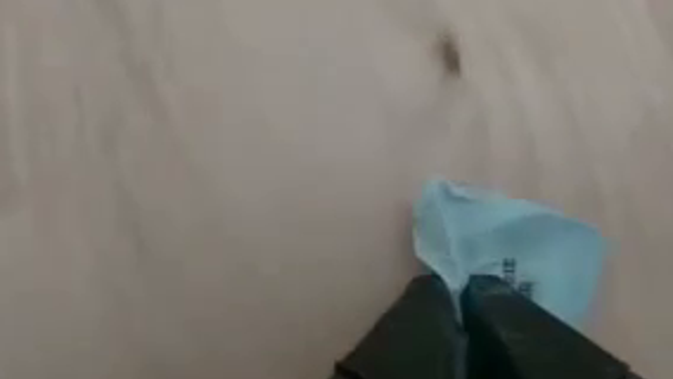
**Question:** the depth at the green-and-white Stevia sachet at (505, 254) (centimeters)? Leave out the unit.
**Answer:** 11.0

**Question:** Depth-wise, which is further back, point (524, 375) or point (174, 245)?
**Answer:** point (174, 245)

**Question:** Distance of point (434, 107) from the lens (centimeters)? Leave out the unit.
**Answer:** 11.5

